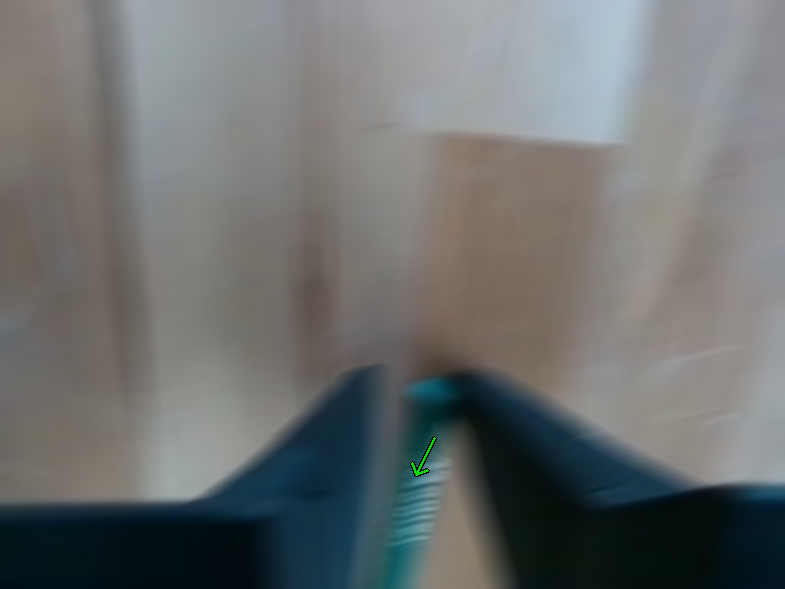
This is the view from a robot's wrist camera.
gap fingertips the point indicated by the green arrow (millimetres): 18
